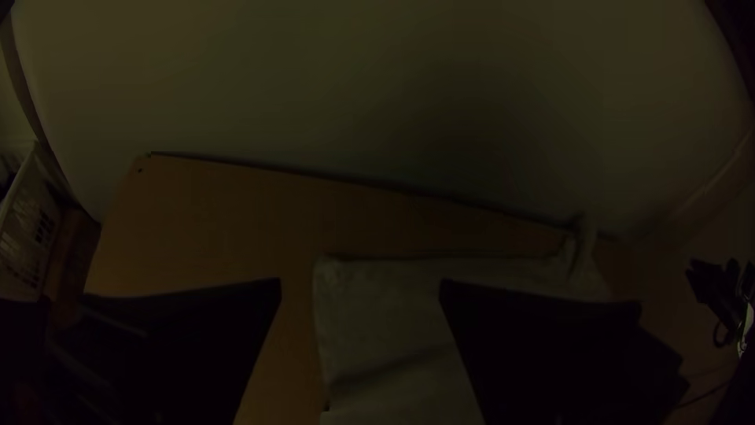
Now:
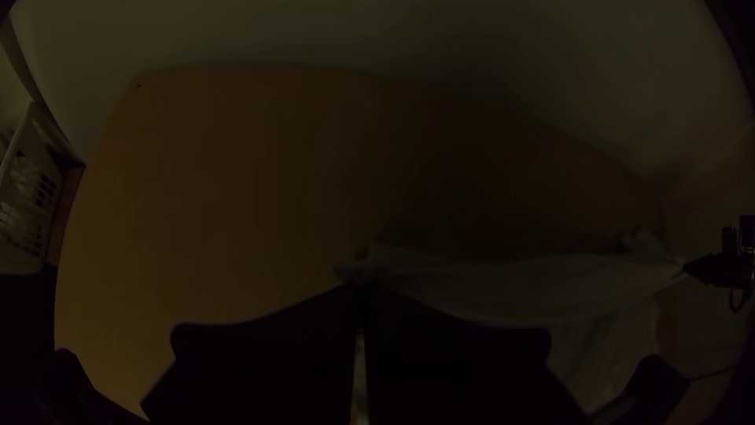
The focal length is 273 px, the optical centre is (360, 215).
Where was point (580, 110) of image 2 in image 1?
[543, 193]
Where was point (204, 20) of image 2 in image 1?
[198, 119]
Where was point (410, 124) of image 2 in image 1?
[374, 233]
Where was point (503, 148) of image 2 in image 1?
[458, 247]
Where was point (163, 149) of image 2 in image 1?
[168, 243]
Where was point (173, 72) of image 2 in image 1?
[171, 161]
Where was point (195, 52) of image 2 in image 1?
[191, 144]
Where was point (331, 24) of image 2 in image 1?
[310, 135]
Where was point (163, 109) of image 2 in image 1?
[164, 201]
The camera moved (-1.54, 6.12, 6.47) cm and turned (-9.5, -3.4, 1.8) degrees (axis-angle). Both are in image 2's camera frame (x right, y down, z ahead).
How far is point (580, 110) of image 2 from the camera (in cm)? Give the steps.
In image 1: (543, 193)
Lens distortion: too large to triangulate
Depth by eye ~ 32.6 cm
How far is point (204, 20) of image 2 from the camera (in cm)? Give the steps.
In image 1: (198, 119)
Lens distortion: too large to triangulate
Depth by eye ~ 21.3 cm
